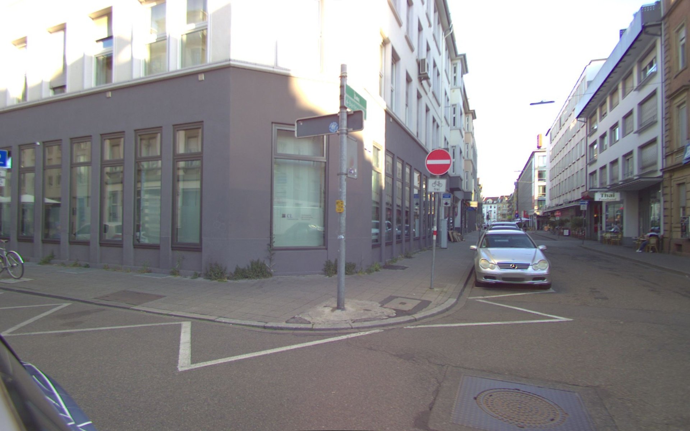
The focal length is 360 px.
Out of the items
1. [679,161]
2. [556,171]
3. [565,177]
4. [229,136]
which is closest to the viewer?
[229,136]

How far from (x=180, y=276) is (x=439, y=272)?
732 centimetres

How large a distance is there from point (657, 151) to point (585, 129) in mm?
18295

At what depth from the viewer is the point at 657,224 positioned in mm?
21097

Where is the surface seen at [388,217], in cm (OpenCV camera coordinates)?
(174, 12, 1278)

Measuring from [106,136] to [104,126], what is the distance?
32 centimetres

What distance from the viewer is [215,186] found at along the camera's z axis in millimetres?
8715

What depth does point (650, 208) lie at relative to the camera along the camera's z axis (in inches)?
880

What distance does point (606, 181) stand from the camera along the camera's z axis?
1182 inches

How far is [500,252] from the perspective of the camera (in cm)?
903

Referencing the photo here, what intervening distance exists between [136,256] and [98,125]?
3999 mm

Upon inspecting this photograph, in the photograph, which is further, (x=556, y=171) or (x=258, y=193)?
(x=556, y=171)

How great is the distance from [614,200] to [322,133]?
28047 mm

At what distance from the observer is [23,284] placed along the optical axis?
27.7 ft

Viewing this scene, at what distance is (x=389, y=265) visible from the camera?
39.2 ft

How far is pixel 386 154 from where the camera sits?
39.8 ft

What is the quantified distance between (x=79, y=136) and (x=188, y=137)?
4.01m

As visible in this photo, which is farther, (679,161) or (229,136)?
(679,161)

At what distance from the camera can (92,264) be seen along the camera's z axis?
416 inches

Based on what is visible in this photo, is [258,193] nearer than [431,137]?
Yes

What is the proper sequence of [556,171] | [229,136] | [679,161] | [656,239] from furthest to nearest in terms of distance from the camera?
[556,171], [656,239], [679,161], [229,136]

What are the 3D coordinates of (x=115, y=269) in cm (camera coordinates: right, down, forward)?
(-627, 150, 1005)

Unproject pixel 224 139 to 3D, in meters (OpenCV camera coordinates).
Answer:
(-2.77, -1.75, 8.65)
